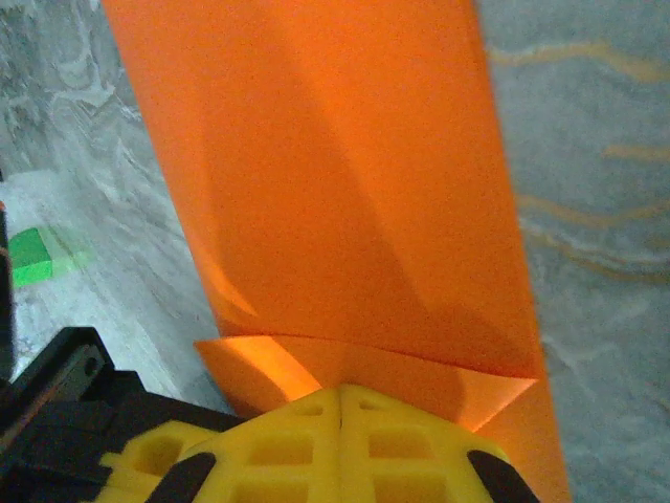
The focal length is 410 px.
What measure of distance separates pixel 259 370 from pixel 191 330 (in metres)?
0.04

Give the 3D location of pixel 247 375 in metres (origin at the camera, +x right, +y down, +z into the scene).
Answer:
(-0.027, 0.038, 0.126)

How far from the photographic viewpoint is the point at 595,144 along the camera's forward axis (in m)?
0.05

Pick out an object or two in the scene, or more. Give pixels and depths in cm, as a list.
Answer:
- green block (31, 257): 30.8 cm
- paper (335, 178): 7.4 cm

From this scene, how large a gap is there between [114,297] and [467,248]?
0.679ft

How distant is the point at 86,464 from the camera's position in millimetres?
95

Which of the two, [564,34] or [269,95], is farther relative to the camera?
[269,95]

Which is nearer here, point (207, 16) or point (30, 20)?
point (207, 16)

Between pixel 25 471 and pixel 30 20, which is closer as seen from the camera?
pixel 25 471

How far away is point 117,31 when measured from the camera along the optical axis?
117 mm

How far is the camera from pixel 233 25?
79 mm

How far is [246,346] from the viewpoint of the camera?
119 millimetres

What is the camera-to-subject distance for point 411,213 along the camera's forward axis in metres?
0.07

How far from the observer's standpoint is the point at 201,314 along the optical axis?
13.9 cm

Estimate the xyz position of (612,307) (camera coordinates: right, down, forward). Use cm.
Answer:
(3.4, 0.7, 5.0)

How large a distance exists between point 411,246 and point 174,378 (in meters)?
0.15

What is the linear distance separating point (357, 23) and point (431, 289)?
0.141 ft

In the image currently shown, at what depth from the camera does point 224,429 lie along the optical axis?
0.11 meters
